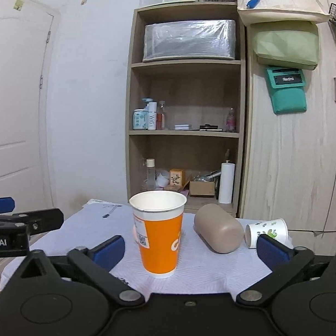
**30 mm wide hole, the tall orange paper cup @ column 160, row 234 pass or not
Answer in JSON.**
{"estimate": false}

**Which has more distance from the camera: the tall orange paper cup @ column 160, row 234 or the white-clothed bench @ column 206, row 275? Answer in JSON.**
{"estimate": "white-clothed bench"}

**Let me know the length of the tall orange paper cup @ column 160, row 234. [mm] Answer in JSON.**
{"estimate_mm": 137}

